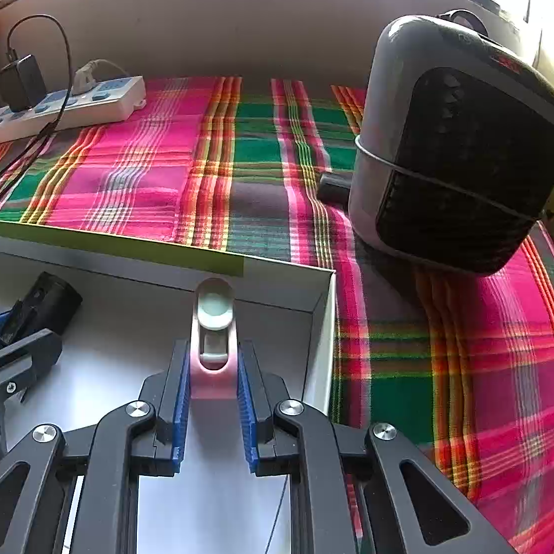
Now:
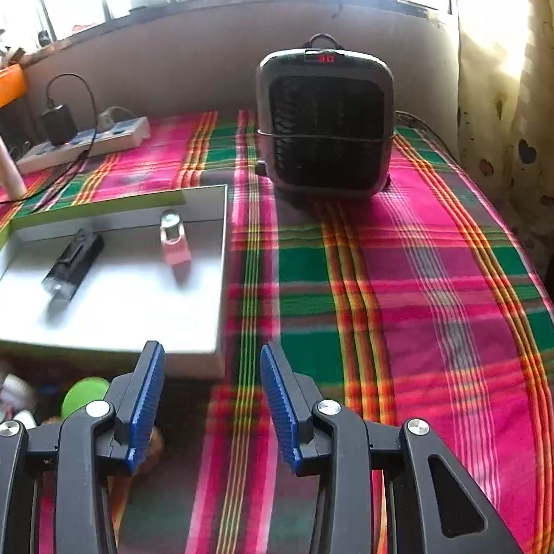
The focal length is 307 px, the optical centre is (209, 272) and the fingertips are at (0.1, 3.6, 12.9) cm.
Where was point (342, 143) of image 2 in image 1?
[486, 207]
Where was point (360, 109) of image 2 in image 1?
[531, 164]
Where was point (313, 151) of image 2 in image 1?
[443, 207]
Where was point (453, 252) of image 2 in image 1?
[548, 369]
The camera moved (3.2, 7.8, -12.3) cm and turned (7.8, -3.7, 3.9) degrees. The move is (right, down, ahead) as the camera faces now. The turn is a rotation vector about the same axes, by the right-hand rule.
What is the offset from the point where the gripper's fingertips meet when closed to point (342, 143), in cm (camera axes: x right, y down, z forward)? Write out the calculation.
Match in image 1: (486, 207)
Lens distortion: too large to triangulate
Depth ~ 21.5 cm
Right of the camera ~ 10.7 cm
Down from the camera ~ -10.5 cm
Offset = (right, down, depth) - fingertips = (10.7, -10.5, 21.5) - (0.1, 3.6, 12.9) = (10.6, -14.1, 8.6) cm
Between the fingers? no
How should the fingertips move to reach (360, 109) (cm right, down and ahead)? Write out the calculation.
Match in image 1: (531, 164)
Lens distortion: too large to triangulate
Depth ~ 19.1 cm
Right of the camera ~ 11.6 cm
Down from the camera ~ -12.6 cm
Offset = (right, down, depth) - fingertips = (11.6, -12.6, 19.1) - (0.1, 3.6, 12.9) = (11.5, -16.2, 6.2) cm
Between the fingers? no
